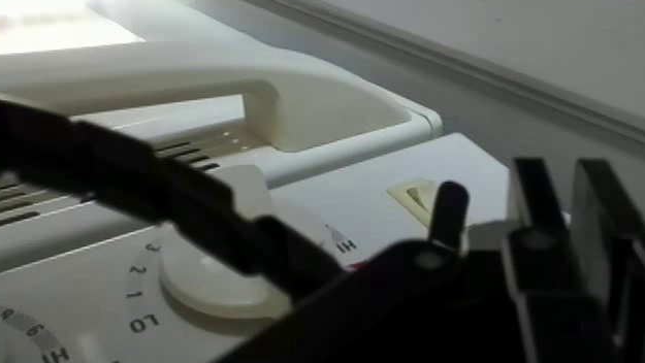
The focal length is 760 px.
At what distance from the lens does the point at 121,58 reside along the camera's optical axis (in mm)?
269

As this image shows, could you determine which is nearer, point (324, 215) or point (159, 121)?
point (324, 215)

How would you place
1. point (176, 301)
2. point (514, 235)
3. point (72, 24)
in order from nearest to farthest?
point (514, 235) → point (176, 301) → point (72, 24)

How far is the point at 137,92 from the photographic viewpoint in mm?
264

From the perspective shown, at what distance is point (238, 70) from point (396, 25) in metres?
0.13

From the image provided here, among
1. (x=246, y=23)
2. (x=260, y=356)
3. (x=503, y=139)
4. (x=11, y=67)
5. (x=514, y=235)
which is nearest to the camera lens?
(x=260, y=356)

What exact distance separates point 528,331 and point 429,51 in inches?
11.53

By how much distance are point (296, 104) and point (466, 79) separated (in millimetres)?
101

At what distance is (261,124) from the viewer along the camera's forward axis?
1.014 ft

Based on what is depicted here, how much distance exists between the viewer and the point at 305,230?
0.801 ft

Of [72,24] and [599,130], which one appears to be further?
[72,24]

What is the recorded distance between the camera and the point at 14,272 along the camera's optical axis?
234mm

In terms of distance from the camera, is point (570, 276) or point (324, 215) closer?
point (570, 276)

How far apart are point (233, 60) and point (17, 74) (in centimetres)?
7.3

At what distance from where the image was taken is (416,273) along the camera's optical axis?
11.6 centimetres

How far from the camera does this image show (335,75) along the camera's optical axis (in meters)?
0.31

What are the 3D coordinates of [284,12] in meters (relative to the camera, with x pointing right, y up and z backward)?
(-0.025, 0.112, -0.502)

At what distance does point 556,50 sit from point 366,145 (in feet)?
0.28

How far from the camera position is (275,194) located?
272 mm

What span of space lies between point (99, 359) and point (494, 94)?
210mm

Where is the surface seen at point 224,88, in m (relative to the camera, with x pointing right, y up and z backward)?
(-0.035, 0.034, -0.282)

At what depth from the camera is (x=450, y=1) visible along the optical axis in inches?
13.58

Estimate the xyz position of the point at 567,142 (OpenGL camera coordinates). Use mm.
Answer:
(105, 16, -314)
